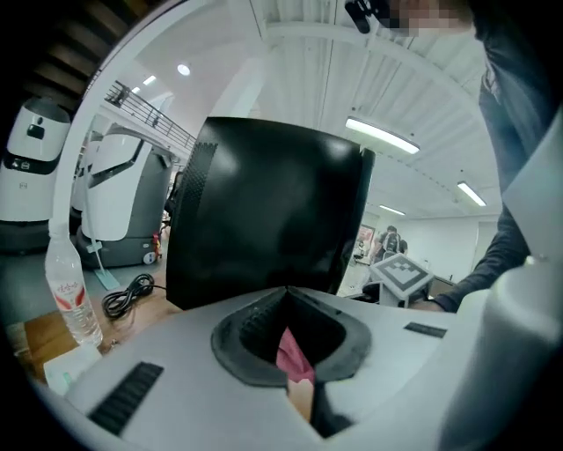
front-most of pixel <193, 111>, pixel <243, 202> = pixel <243, 202>
estimated depth of pixel <236, 246> (centimeters) = 24.6
pixel <324, 243> depth from viewpoint (centimeters) = 23.4
pixel <354, 146> observed depth (centimeters) = 22.3
